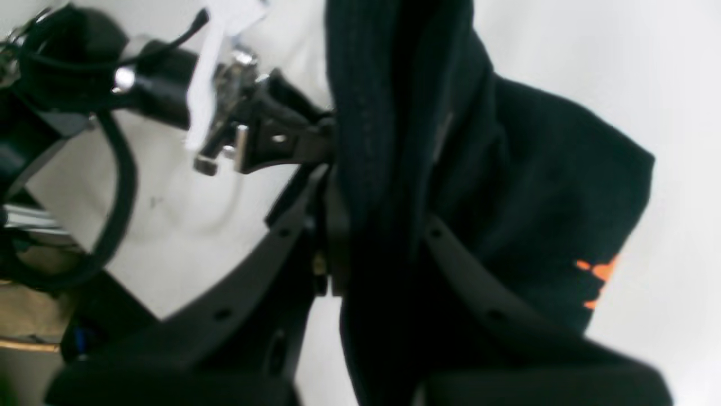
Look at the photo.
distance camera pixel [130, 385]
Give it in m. 0.038m
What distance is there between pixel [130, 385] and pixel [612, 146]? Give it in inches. 13.1in
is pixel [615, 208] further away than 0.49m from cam no
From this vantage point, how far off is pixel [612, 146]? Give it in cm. 25.8cm
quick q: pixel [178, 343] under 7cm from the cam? yes
